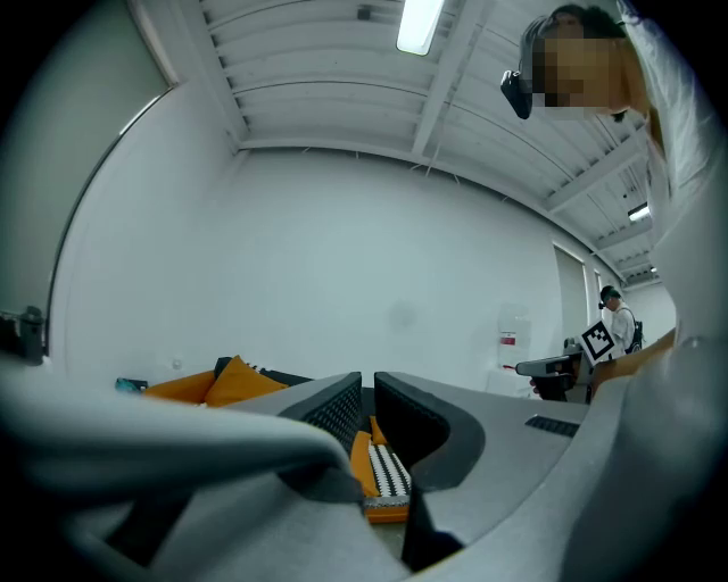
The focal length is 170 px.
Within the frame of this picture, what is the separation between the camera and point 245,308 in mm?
1126

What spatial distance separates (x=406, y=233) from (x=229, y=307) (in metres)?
1.532

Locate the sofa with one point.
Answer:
[385,475]

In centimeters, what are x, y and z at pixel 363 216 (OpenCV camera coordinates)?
(-1.1, -62.2, 136.0)

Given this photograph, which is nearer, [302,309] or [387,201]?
[302,309]

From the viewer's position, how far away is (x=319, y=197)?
4.464ft

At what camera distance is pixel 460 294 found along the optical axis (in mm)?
1303

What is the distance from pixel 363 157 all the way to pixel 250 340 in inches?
77.55

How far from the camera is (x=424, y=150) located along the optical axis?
53.45 inches

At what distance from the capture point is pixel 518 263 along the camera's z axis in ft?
4.742

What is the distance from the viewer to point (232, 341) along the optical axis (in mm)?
1069

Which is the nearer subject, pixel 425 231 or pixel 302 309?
pixel 302 309

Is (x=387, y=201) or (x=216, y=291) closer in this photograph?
(x=216, y=291)

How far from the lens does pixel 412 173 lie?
1524 millimetres

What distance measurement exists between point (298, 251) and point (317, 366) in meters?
0.855

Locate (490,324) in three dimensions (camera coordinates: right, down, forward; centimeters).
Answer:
(109.1, 29.0, 127.9)

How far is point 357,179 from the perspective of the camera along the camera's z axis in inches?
56.66

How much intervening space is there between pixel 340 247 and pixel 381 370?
3.130 ft
